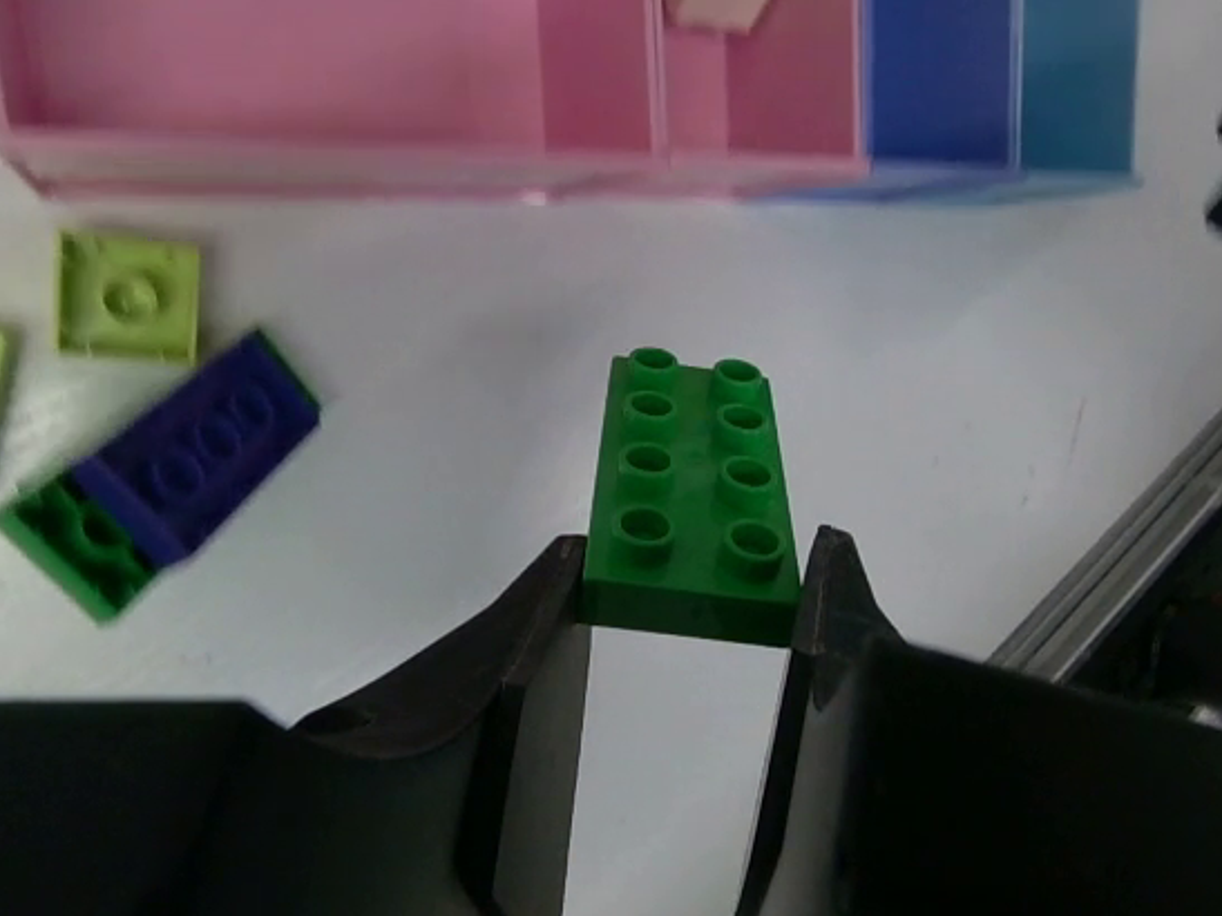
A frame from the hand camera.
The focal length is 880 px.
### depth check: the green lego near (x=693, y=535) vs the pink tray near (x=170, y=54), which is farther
The pink tray.

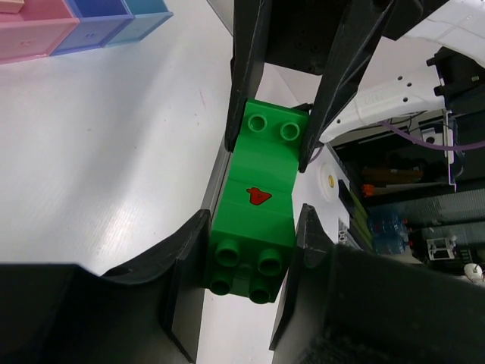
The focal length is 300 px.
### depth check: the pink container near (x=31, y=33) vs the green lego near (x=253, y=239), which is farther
The pink container.

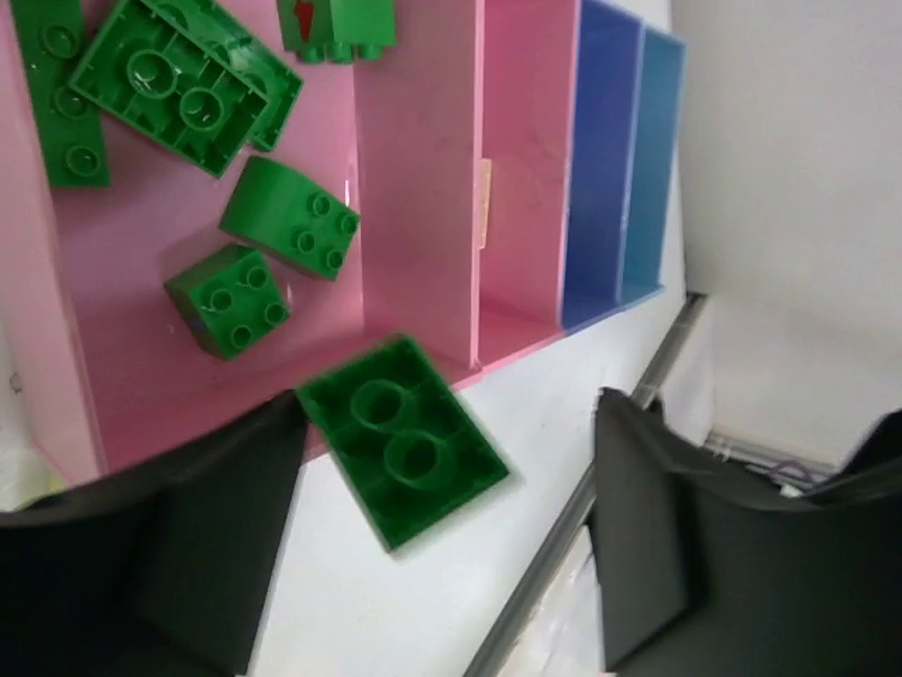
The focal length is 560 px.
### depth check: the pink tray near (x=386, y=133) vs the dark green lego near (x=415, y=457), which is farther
The pink tray.

